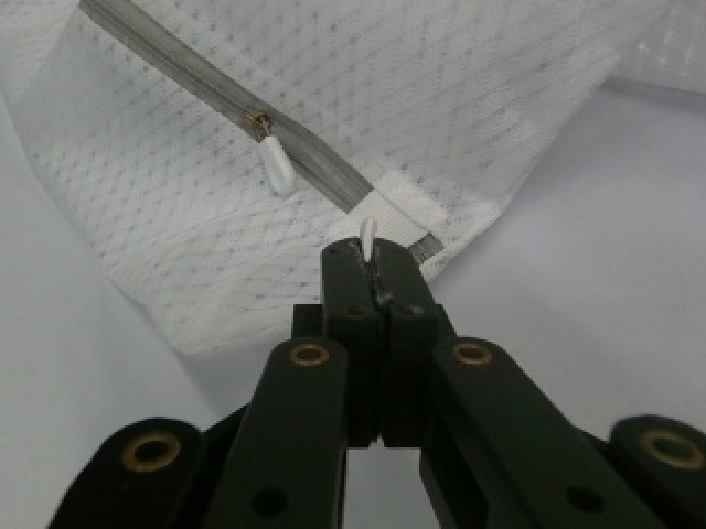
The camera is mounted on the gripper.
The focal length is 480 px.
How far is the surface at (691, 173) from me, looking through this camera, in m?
The camera is separated from the surface at (691, 173) by 0.142 metres.

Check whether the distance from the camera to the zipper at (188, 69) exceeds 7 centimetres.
yes

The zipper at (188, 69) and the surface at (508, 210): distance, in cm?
The distance of the zipper at (188, 69) from the surface at (508, 210) is about 11.3 centimetres.

